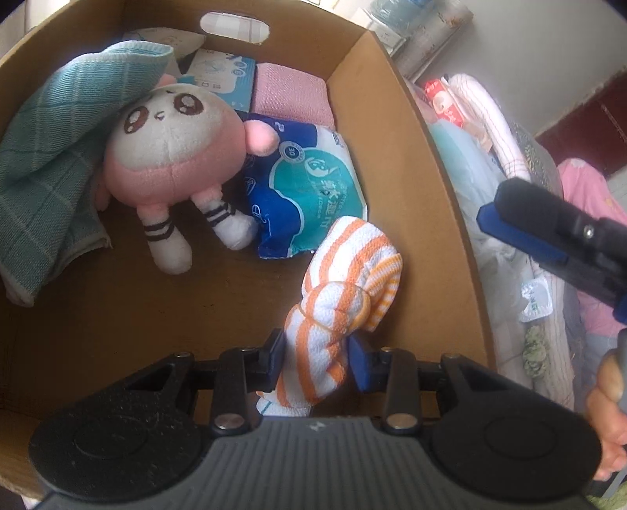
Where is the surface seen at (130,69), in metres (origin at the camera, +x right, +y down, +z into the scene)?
(-0.098, -0.104, 0.104)

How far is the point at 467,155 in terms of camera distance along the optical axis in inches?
9.35

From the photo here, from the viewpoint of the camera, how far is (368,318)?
152mm

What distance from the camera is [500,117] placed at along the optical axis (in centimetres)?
50.4

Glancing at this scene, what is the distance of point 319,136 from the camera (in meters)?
0.228

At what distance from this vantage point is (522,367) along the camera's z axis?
0.353 metres

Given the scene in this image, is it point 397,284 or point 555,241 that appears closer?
point 555,241

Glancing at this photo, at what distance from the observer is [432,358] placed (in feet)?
0.519

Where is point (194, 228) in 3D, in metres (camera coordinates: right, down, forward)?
(-0.088, -0.028, 0.198)

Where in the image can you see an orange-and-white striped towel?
(345, 290)

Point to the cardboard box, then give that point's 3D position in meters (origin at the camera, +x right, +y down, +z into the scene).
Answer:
(412, 157), at (0.068, -0.079, 0.191)

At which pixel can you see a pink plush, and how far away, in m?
(173, 149), 0.133 m

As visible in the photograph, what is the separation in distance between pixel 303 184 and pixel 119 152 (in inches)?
4.94

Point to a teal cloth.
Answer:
[51, 137]

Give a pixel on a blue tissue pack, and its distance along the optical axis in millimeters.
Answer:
(310,188), 199 millimeters

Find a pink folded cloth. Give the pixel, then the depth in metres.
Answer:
[290,94], 0.261 metres

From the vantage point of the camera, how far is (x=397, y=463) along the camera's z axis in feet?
0.153

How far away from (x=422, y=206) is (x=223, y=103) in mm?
144

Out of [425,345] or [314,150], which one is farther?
[314,150]

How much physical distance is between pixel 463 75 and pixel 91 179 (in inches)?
31.87

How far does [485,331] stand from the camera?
5.31 inches

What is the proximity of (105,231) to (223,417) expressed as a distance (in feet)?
0.540

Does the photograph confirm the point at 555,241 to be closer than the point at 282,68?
Yes
